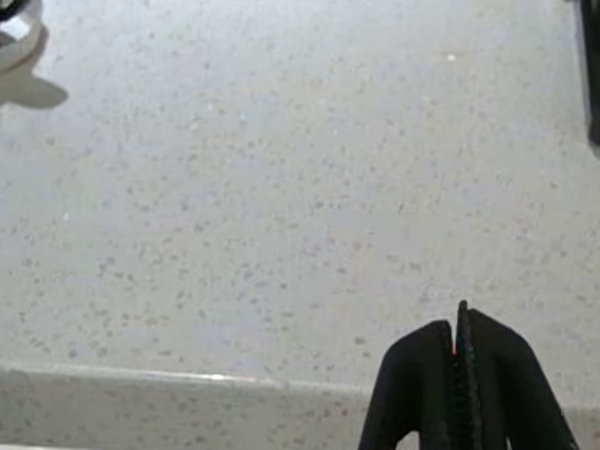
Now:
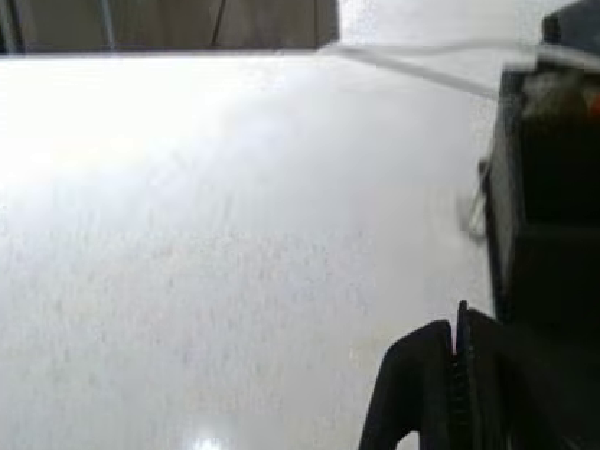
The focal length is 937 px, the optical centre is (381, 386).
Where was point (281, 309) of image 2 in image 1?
[367, 21]
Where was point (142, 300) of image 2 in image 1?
[228, 4]
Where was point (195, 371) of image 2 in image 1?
[277, 54]
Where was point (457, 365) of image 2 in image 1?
on the gripper
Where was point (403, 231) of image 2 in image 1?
out of view
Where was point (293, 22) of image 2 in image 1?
out of view
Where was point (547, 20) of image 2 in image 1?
out of view
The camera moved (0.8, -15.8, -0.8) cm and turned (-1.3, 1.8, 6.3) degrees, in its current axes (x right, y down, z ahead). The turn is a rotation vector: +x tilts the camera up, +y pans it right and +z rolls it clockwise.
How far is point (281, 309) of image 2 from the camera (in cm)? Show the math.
Match in image 1: (367, 21)
Lens distortion: small
Corrected for the turn = (367, 21) rotated by (1.3, -1.8, -6.3) degrees = (296, 1)
Parallax in y = 1 - 309 = -308 px
Pixels from centre = 1 - 386 = -385 px
Depth = (focal length * move down - pixels from centre * move ahead) / parallax = (937 * (-15.8) - (-385) * (-0.8)) / (-308) = (-14804.6 - 308) / (-308) = -15112.6 / (-308) = 49.1 cm
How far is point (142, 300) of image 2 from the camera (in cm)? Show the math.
Match in image 1: (228, 4)
Lens distortion: small
Corrected for the turn = (228, 4) rotated by (1.3, -1.8, -6.3) degrees = (153, -2)
Parallax in y = -2 - 300 = -302 px
Pixels from centre = -2 - 386 = -388 px
Depth = (focal length * move down - pixels from centre * move ahead) / parallax = (937 * (-15.8) - (-388) * (-0.8)) / (-302) = (-14804.6 - 310.4) / (-302) = -15115 / (-302) = 50.0 cm
